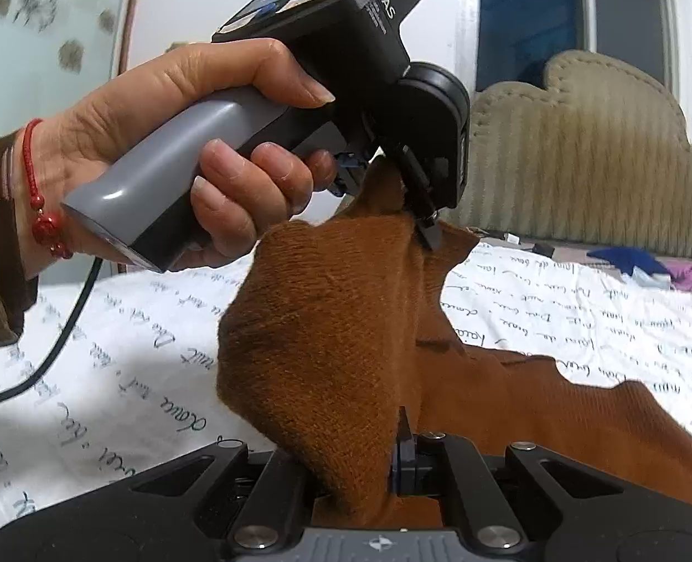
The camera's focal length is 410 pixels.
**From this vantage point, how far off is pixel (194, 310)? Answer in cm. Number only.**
42.7

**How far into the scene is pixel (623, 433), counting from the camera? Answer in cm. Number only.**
25.0

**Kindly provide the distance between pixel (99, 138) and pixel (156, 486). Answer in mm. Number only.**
120

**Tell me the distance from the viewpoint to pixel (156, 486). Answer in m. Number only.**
0.068

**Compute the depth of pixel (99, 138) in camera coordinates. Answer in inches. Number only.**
4.9

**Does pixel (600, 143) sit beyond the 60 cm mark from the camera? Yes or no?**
Yes

